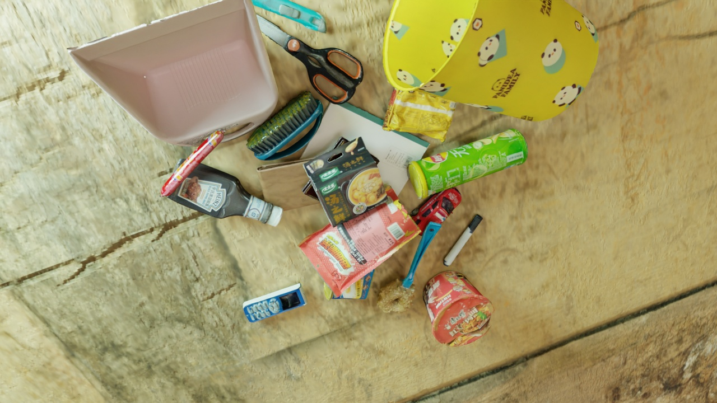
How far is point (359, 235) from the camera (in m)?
0.922
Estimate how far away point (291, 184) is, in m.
0.910
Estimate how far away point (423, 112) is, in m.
0.878
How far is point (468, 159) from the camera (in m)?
0.916
